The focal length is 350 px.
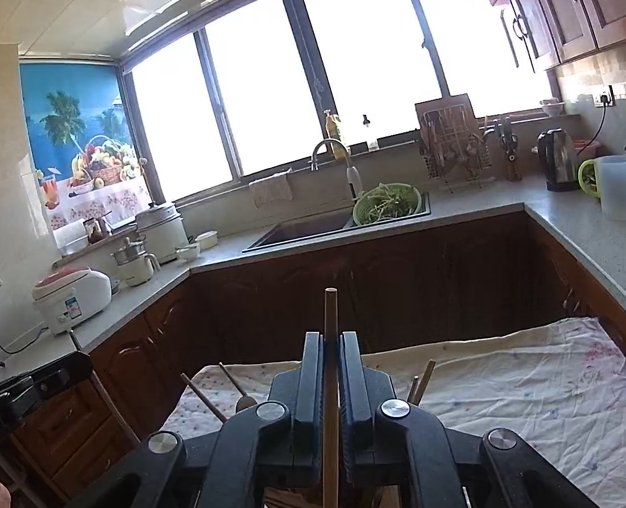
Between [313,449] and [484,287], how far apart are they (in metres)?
1.30

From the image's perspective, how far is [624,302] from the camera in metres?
0.42

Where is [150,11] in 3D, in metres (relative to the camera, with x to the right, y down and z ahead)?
(-1.017, -1.490, 1.604)

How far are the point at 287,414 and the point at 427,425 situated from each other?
33 mm

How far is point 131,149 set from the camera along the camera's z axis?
2155 mm

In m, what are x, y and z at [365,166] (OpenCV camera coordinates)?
(0.261, -0.441, 1.711)

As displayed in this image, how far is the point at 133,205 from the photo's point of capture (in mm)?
2130

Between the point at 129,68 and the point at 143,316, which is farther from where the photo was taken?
the point at 129,68

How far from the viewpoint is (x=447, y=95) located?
5.379 feet

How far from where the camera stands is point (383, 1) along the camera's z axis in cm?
156.2

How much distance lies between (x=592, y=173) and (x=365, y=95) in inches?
52.09

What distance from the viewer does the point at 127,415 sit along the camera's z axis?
1061 mm

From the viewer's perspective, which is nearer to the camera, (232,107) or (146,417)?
(146,417)

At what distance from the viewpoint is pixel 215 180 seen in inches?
87.15

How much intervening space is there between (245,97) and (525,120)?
1609 mm

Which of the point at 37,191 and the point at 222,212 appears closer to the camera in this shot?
the point at 37,191

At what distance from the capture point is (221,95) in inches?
79.47

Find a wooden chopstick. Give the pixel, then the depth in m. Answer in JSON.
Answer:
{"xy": [331, 487], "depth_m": 0.111}
